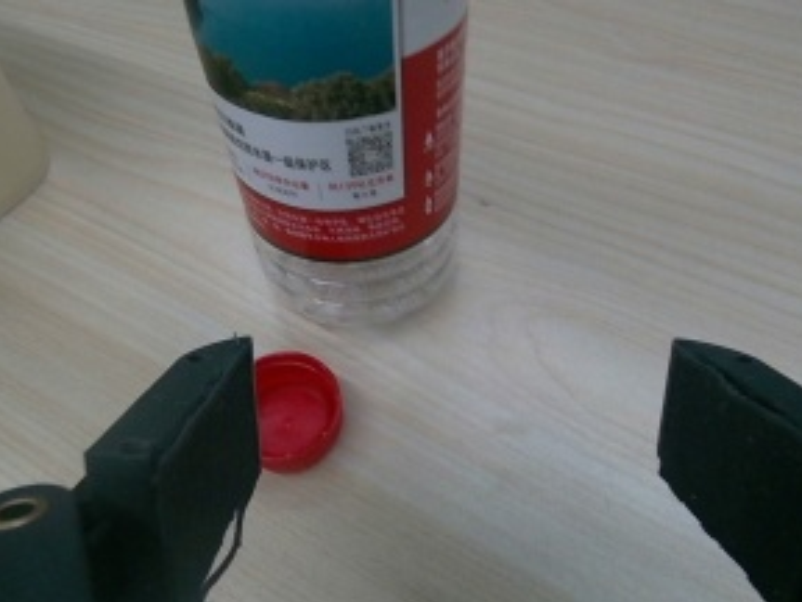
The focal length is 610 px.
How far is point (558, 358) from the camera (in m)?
0.181
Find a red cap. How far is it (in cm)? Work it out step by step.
Position in the image: (296, 408)
Edge pixels: (300, 352), (300, 469)
Size in pixels = 469 - 352 = 117 px
Physical size ≈ 3.3 cm
Depth = focal length · physical size / size in pixels = 610 · 3.3 / 117 = 17.2 cm
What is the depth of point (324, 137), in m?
0.128
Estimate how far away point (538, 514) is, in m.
0.155
